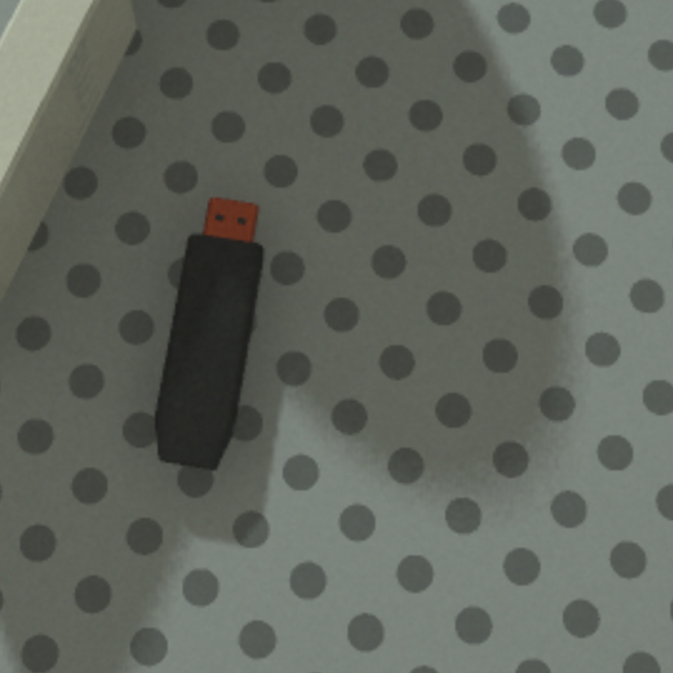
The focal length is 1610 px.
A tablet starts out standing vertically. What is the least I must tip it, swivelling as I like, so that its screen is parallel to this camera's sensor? 78°
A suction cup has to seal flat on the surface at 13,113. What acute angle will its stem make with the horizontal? 90°
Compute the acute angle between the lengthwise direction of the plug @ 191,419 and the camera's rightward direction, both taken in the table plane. 81°
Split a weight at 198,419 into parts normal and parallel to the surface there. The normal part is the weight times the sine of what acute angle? 87°
